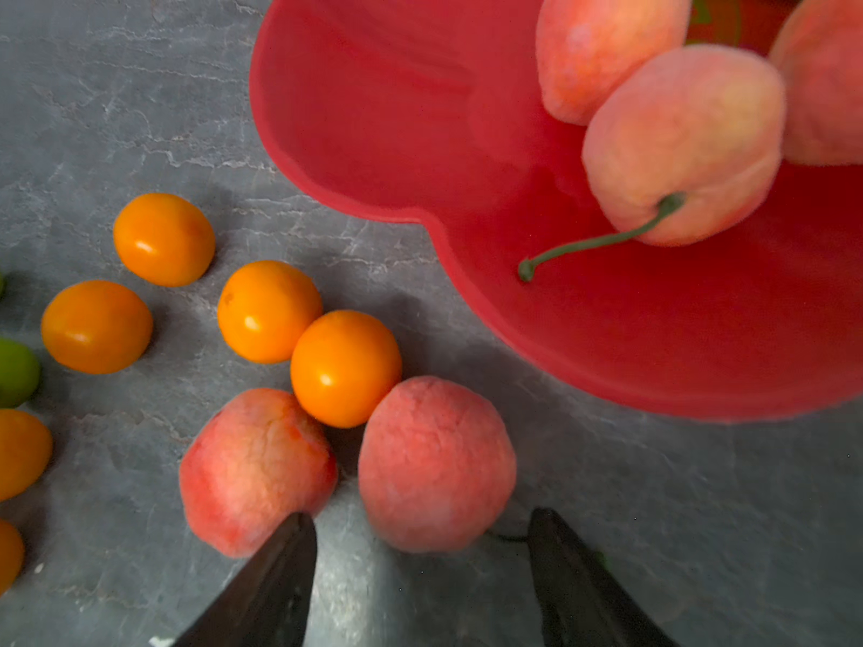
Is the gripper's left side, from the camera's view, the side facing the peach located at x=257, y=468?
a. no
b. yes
b. yes
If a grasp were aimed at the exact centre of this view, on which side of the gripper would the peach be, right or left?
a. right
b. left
b. left
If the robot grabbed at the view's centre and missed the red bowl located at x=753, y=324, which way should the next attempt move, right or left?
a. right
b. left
a. right
